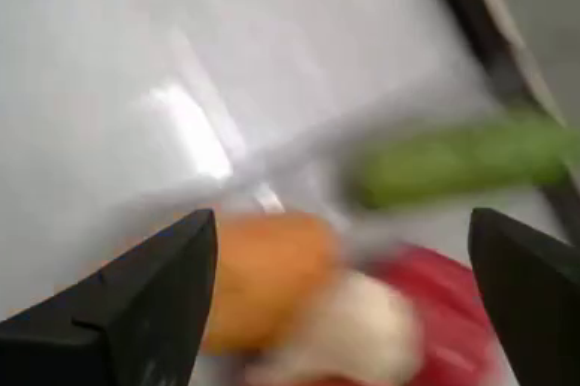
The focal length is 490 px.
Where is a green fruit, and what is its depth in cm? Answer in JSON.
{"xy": [510, 151], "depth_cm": 26.1}
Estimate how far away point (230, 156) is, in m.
0.28
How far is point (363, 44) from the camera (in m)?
0.31
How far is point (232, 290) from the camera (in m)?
0.20
